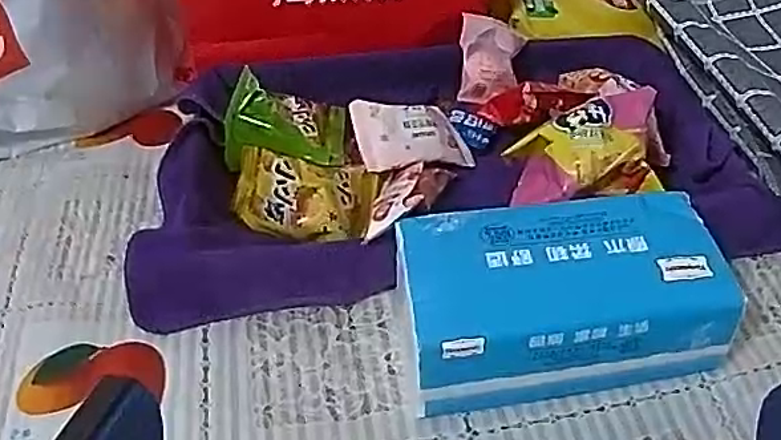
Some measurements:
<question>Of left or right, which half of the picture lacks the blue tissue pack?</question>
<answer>left</answer>
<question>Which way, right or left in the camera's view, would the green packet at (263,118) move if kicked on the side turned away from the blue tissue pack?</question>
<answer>right</answer>
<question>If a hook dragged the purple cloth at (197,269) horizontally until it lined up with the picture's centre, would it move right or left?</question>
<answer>right</answer>
